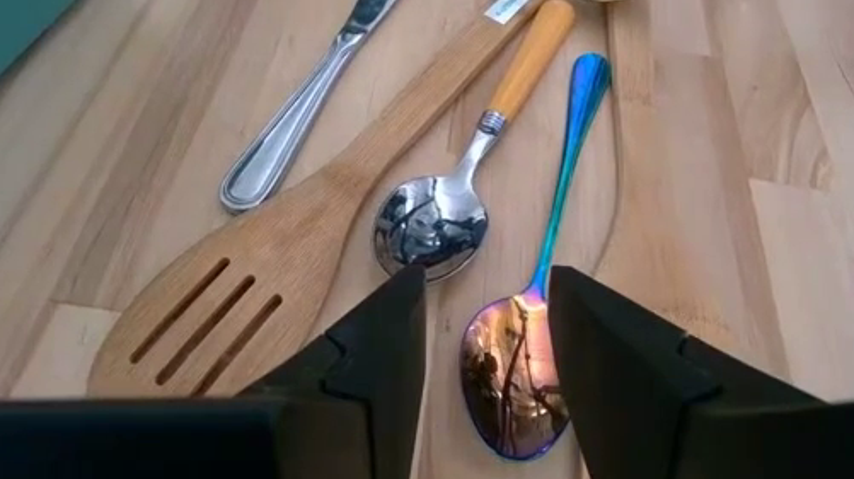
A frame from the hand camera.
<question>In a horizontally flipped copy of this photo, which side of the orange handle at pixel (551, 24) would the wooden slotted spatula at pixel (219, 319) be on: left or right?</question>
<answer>right</answer>
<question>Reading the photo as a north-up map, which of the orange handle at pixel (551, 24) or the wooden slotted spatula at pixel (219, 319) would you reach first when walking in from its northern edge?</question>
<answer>the orange handle</answer>
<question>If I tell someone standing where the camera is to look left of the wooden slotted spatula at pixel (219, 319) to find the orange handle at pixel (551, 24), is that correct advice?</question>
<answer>no</answer>
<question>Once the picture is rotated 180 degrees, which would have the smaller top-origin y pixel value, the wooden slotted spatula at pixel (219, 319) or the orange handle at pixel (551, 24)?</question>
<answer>the wooden slotted spatula</answer>
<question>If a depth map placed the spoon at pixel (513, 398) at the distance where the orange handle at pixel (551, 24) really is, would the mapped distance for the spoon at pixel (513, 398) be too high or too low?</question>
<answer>too high</answer>
